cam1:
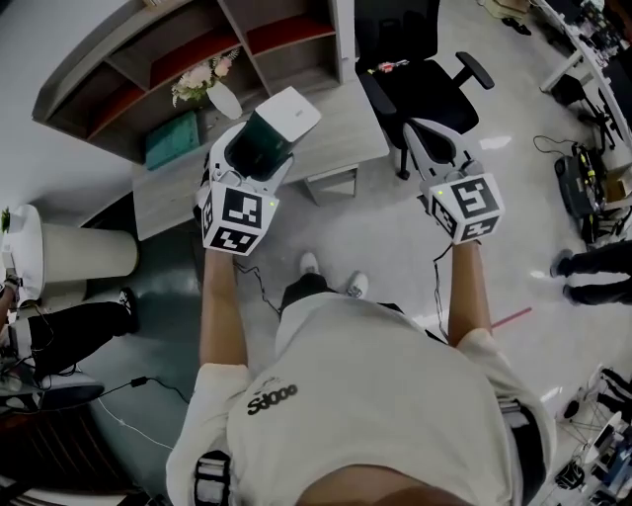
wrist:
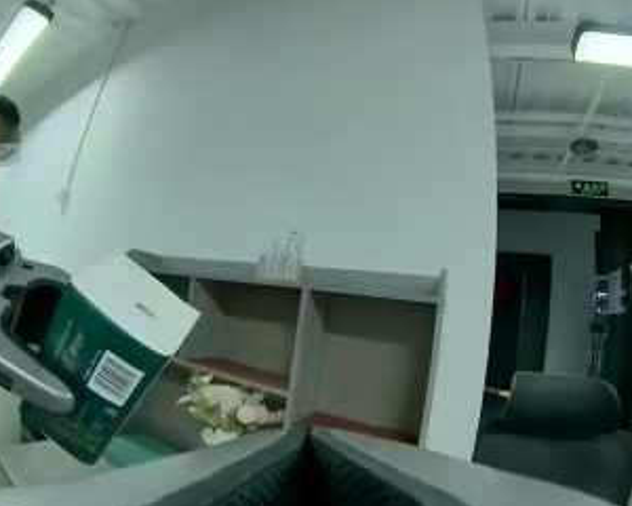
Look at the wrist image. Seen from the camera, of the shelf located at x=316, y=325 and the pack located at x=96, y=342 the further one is the shelf.
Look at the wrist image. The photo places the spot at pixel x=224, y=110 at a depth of 1068 millimetres.
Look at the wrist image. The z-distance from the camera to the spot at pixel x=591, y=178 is 2317 millimetres.
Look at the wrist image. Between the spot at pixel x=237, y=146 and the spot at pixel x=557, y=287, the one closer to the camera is the spot at pixel x=237, y=146.
